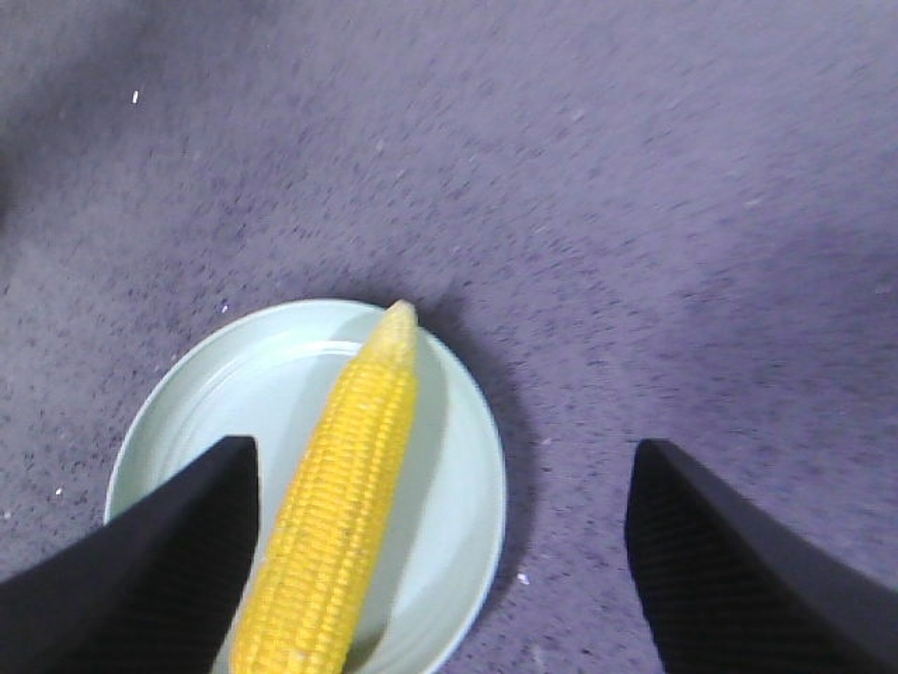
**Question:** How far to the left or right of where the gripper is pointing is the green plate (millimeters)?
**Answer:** 99 mm left.

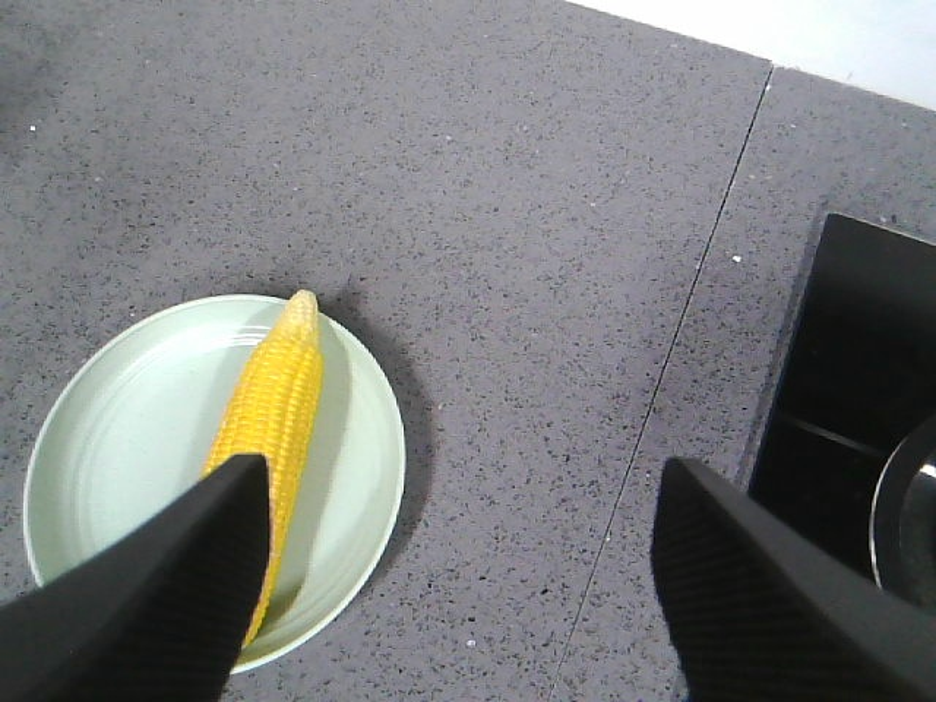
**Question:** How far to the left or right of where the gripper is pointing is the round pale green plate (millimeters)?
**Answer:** 185 mm left.

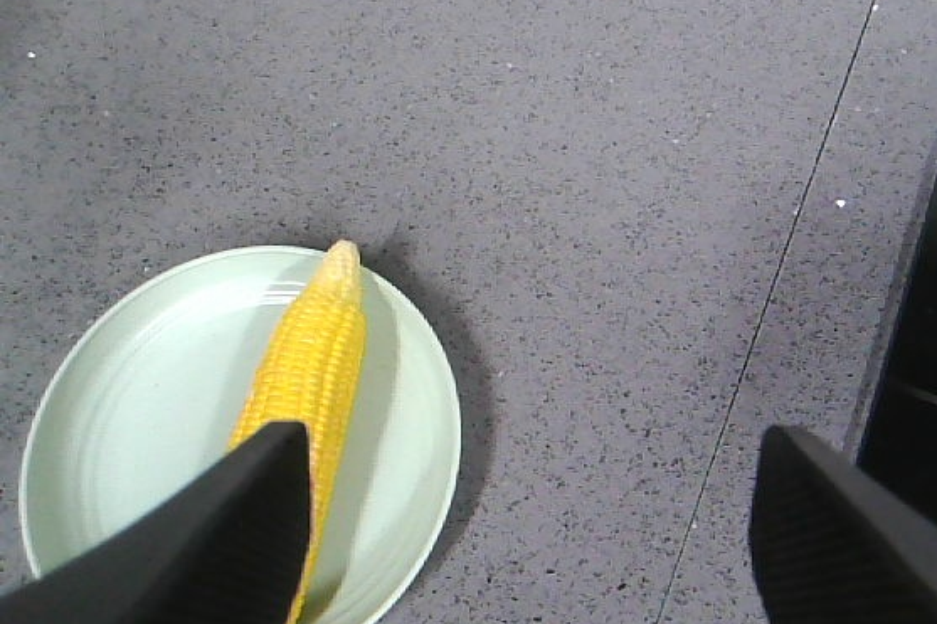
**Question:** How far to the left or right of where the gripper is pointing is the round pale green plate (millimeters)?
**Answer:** 188 mm left.

